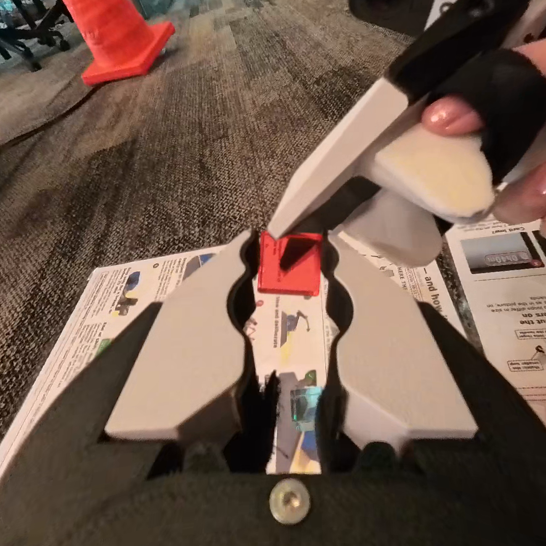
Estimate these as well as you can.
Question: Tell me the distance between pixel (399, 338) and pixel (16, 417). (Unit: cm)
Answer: My estimate is 41.8 cm.

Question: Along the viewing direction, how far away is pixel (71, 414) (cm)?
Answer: Close to 6.9 cm.

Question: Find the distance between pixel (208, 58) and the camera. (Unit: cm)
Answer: About 112.4 cm.

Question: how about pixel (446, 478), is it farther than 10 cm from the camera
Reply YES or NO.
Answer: NO

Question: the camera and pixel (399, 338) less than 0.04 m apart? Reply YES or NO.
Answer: NO

